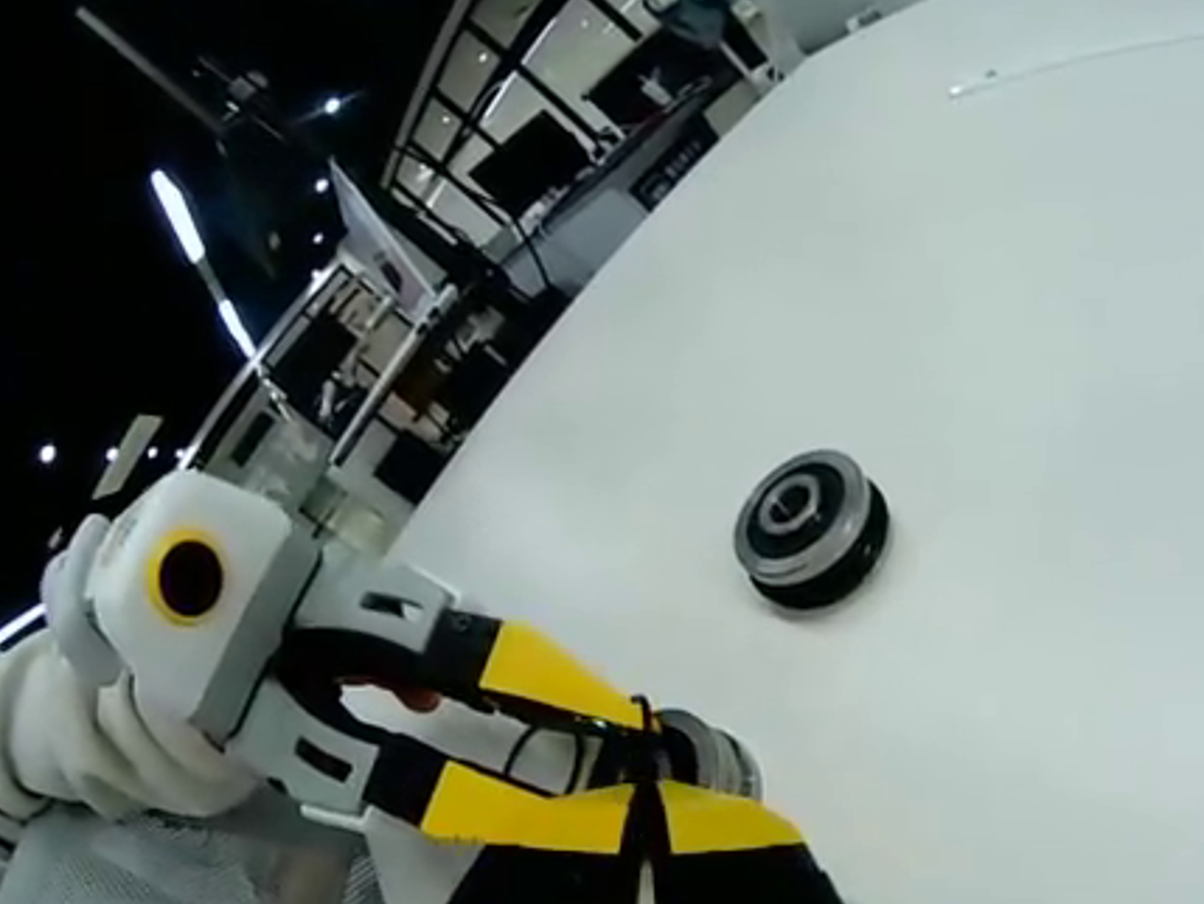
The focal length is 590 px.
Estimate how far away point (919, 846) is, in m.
0.091
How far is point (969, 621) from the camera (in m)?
0.114
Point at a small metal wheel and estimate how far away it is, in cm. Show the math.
Position in the image: (812, 532)
Endpoints: (752, 584), (871, 481)
Span in pixels = sqrt((871 - 752)^2 + (584 - 481)^2) = 157 px
Physical span: about 4.0 cm
Distance from the camera = focal length * physical span / span in pixels = 590 * 4.0 / 157 = 15.0 cm
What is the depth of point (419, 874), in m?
0.198
